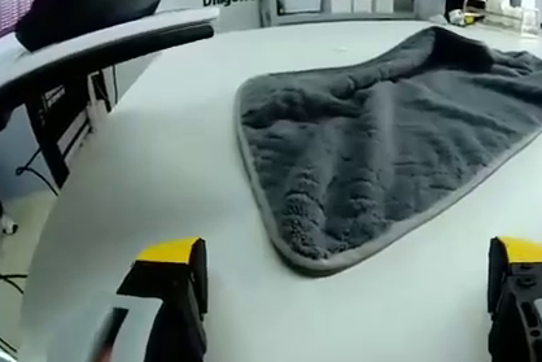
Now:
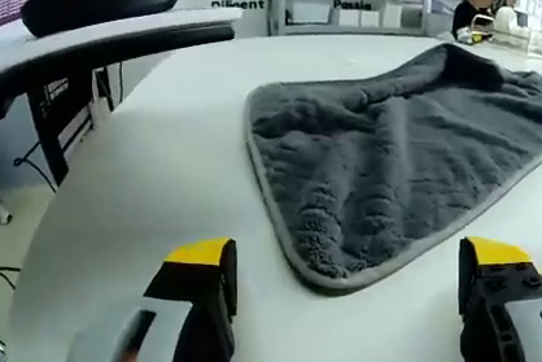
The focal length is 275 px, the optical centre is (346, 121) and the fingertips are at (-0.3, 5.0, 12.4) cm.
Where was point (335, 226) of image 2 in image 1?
[317, 210]
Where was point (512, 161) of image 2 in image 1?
[500, 141]
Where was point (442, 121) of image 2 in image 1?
[429, 104]
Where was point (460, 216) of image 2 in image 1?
[444, 196]
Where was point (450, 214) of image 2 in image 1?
[432, 196]
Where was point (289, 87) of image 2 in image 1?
[279, 77]
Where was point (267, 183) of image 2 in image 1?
[255, 171]
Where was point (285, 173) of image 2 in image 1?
[272, 161]
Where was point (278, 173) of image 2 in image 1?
[265, 161]
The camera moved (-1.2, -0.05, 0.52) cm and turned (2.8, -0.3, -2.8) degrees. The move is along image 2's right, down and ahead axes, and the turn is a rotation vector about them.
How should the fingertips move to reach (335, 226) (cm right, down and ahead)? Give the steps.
In image 1: (317, 210)
Lens distortion: small
Without the rotation = (317, 210) rotated by (-2.8, 0.3, 2.8) degrees = (313, 224)
Shift in x = 313 − 335 = -22 px
Pixels from centre = 313 − 346 = -33 px
Depth = (focal length × move right − pixels from centre × move ahead) / shift = (275 × (-1.2) − (-33) × 0.52) / (-22) = (-330 − (-17.16)) / (-22) = -312.84 / (-22) = 14.2 cm
Right of the camera ≈ -0.6 cm
Down from the camera ≈ 5.7 cm
From the fingertips = (right, down, depth) − fingertips = (-0.6, 5.7, 14.2) − (-0.3, 5.0, 12.4) = (-0.3, 0.7, 1.8) cm
Would closing now pinch that exact spot? no
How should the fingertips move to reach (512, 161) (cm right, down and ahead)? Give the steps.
In image 1: (500, 141)
Lens distortion: too large to triangulate
Estimated depth ≈ 22.1 cm
Right of the camera ≈ 15.5 cm
Down from the camera ≈ 3.7 cm
From the fingertips = (right, down, depth) − fingertips = (15.5, 3.7, 22.1) − (-0.3, 5.0, 12.4) = (15.8, -1.3, 9.7) cm
Would closing now pinch that exact spot? no
